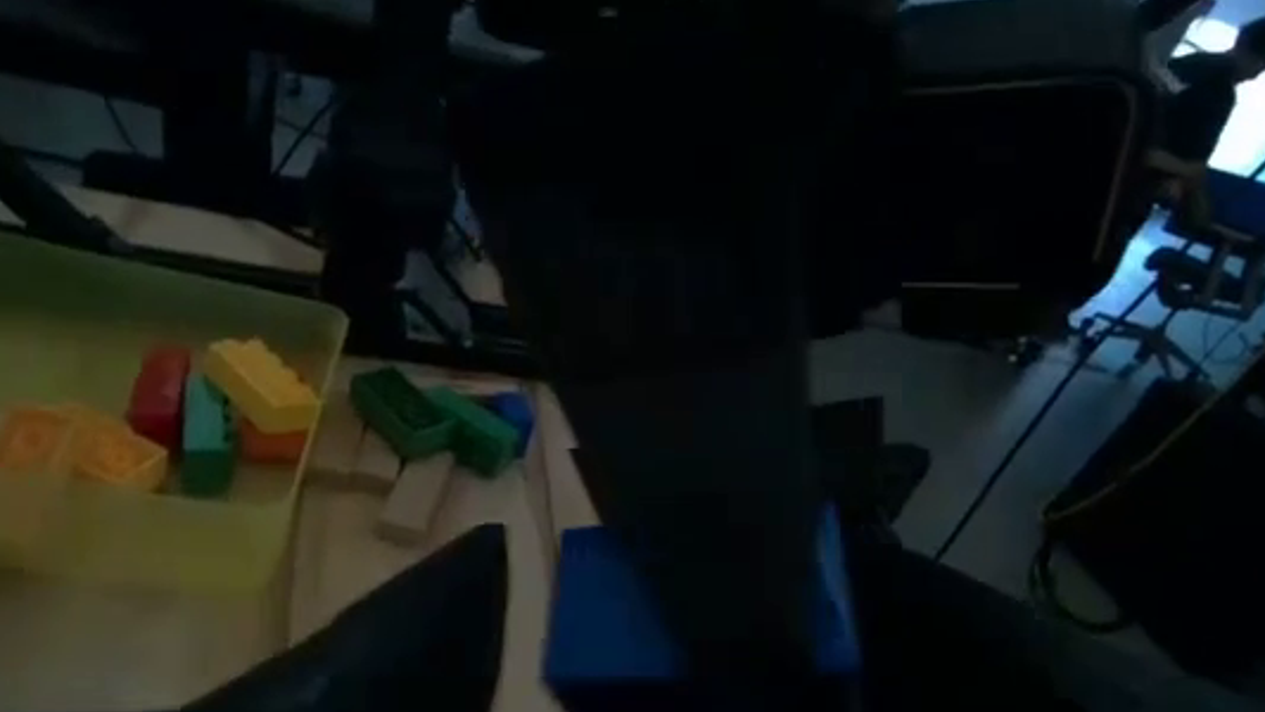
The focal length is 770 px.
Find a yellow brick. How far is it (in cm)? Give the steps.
Position in the image: (274, 397)
Endpoints: (239, 407), (283, 363)
Size in the image = √((283 − 239)² + (407 − 363)²) = 62 px
Physical size ≈ 3.4 cm
Depth = focal length × physical size ÷ size in the image = 770 × 3.4 ÷ 62 = 42.2 cm
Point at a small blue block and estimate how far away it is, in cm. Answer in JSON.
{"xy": [615, 679], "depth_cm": 8.4}
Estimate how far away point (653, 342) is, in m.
0.086
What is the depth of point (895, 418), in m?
2.574
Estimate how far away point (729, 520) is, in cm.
8.0
